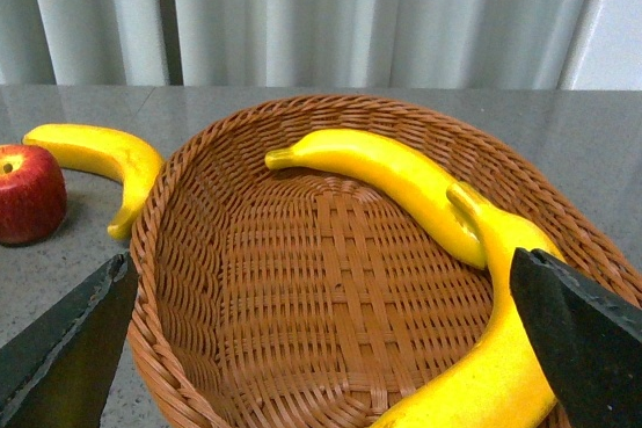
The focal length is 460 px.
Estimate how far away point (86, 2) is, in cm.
60.9
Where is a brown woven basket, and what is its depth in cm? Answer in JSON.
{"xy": [298, 304], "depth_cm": 27.9}
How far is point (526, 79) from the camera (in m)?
0.646
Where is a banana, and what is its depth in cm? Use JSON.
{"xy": [112, 153], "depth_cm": 39.1}
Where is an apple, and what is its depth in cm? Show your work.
Location: (12, 185)
Edge pixels: (5, 145), (20, 243)
Apparent size = √((20 − 5)² + (243 − 145)²) = 99 px
Actual size ≈ 7.4 cm
Distance from the camera = focal length × actual size ÷ apparent size = 460 × 7.4 ÷ 99 = 34.4 cm
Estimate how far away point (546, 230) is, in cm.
27.7
